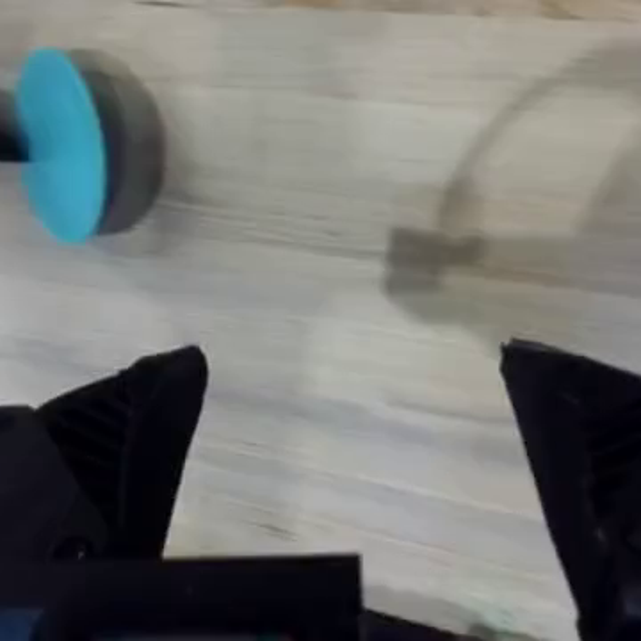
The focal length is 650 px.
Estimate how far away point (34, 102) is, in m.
0.413
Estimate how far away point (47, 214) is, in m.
0.429
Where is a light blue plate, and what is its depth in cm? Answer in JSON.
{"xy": [59, 121], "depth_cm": 40.9}
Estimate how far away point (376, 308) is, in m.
0.395
